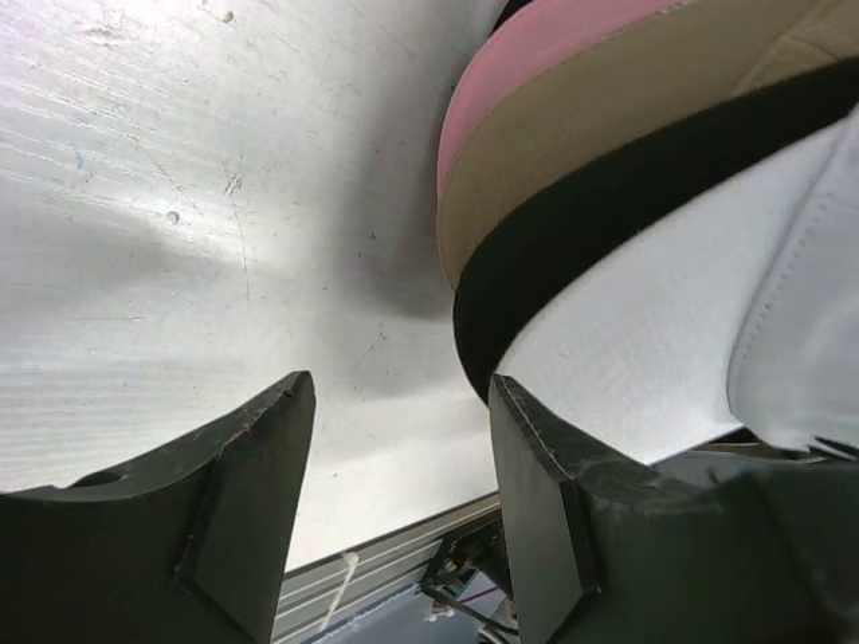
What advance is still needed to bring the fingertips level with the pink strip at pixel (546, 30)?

About 9.4 centimetres.

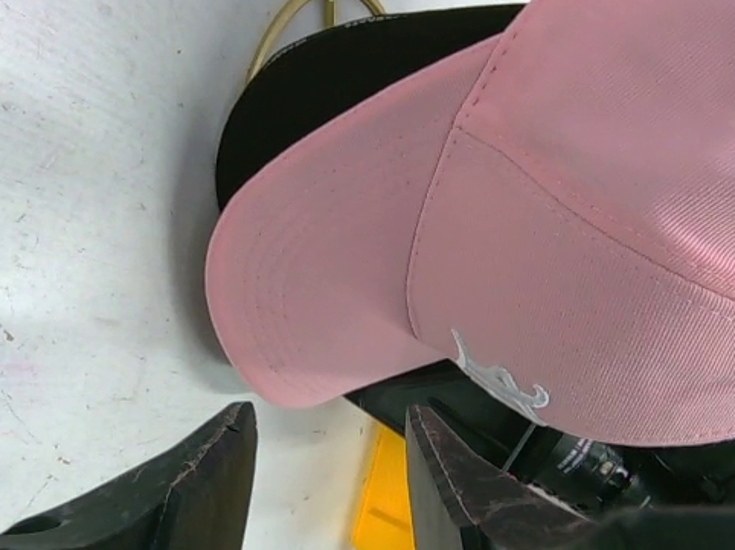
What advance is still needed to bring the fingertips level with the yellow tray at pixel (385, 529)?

About 12.3 centimetres.

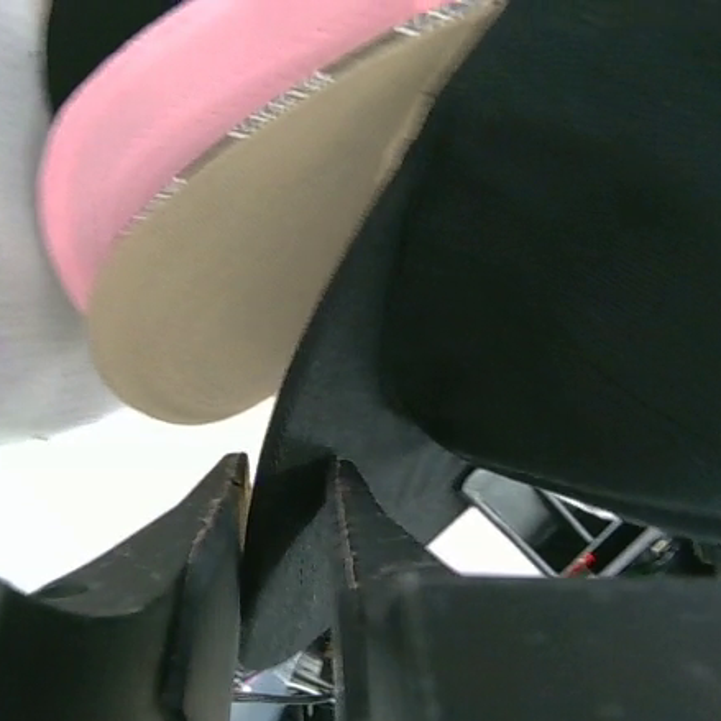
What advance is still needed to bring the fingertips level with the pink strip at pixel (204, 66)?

About 3.2 centimetres.

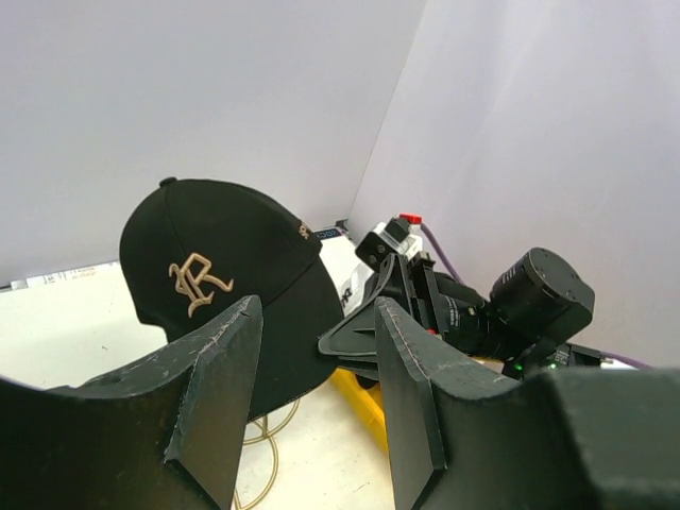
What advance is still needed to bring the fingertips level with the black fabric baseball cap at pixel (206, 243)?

About 13.7 centimetres.

